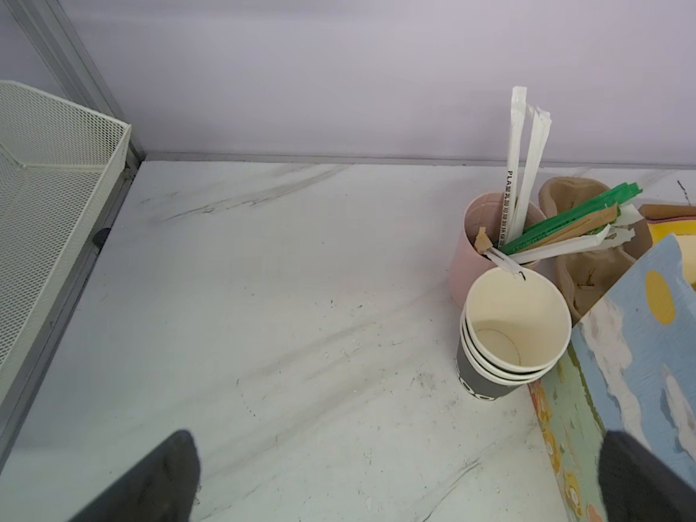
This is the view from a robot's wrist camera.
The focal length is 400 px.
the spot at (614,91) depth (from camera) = 19.8 in
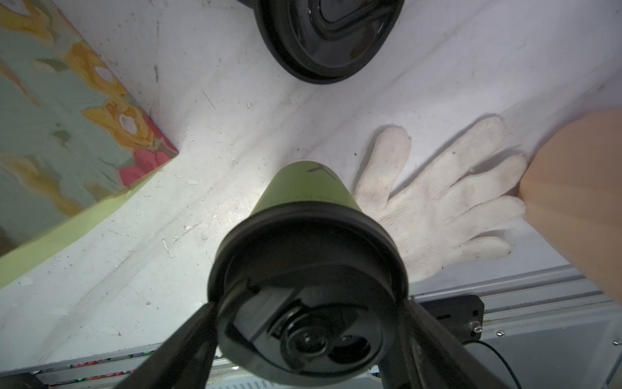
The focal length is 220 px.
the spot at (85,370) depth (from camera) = 12.0 in
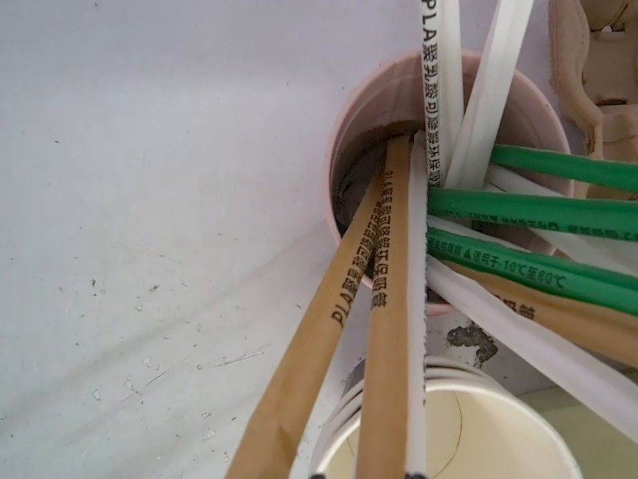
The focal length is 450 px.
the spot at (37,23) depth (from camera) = 11.9 in
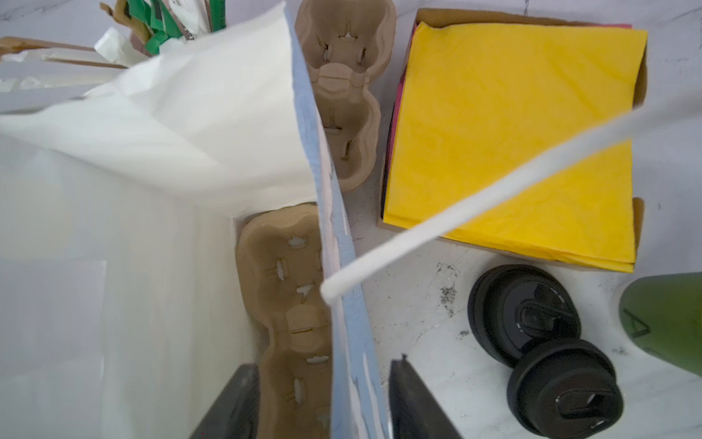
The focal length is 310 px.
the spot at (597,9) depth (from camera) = 14.4 in
